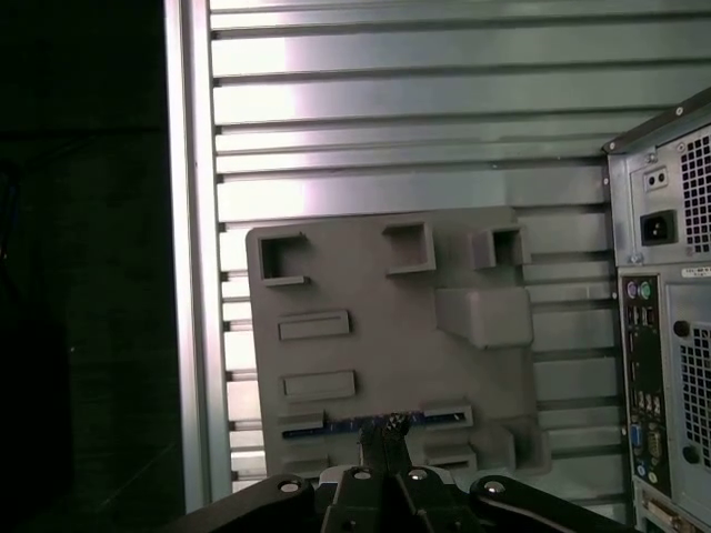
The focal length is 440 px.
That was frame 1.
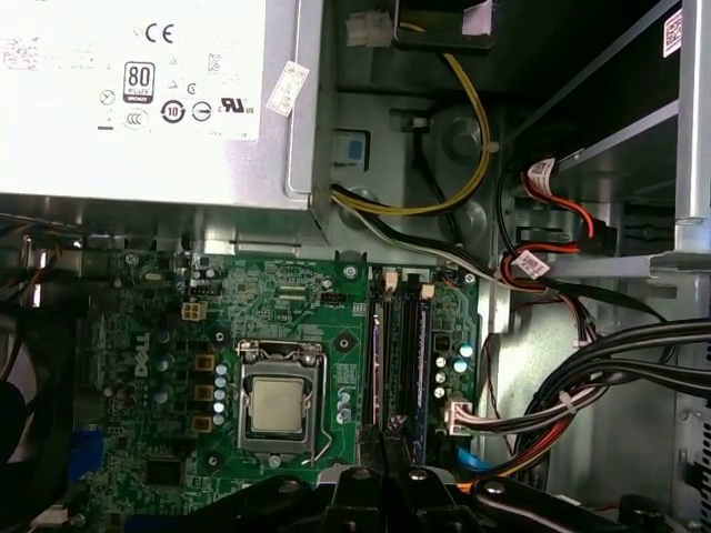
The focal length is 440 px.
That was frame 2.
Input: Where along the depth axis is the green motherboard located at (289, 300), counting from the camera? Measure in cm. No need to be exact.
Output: Approx. 27 centimeters.
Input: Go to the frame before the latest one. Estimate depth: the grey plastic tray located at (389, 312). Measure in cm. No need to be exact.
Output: Approx. 35 centimeters.
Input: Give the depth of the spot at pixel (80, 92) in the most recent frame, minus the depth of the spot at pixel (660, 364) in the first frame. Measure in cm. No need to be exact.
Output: -18 centimeters.
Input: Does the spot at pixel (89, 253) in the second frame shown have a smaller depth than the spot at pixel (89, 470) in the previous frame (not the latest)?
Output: Yes.
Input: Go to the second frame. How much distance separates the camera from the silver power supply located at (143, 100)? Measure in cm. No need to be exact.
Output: Approx. 13 centimeters.
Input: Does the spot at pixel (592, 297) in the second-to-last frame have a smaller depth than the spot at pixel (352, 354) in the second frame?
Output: No.
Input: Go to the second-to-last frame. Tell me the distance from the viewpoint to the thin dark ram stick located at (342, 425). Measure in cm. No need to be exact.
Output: Approx. 34 centimeters.
